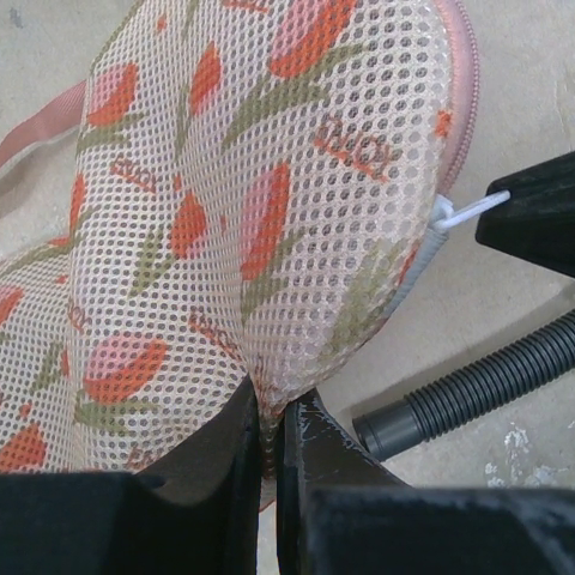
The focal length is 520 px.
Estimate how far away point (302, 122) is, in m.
0.120
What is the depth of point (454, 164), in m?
0.106
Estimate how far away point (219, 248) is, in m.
0.145
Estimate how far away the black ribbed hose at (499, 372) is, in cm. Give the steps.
Real span ≈ 2.4 cm
Opposite edges: (490, 355), (513, 399)
Span in the image = √((513 − 490)² + (399 − 355)²) = 50 px
Distance from the camera = focal length × real span / span in the image = 520 × 2.4 / 50 = 25.0 cm
